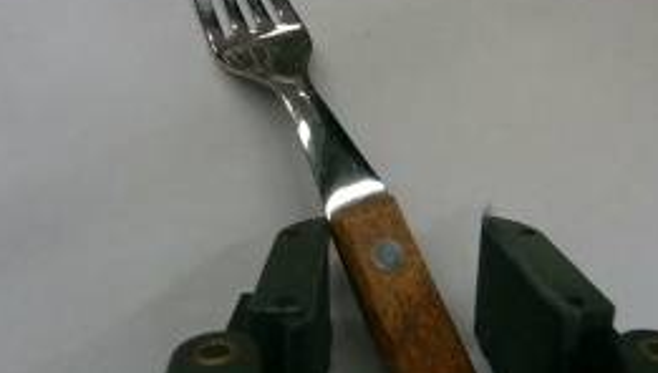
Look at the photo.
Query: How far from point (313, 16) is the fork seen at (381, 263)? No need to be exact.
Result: Approximately 8 cm
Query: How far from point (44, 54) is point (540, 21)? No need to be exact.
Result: Approximately 13 cm
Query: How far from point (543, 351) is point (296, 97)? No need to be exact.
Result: Approximately 8 cm
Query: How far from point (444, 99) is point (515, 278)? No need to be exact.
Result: Approximately 7 cm
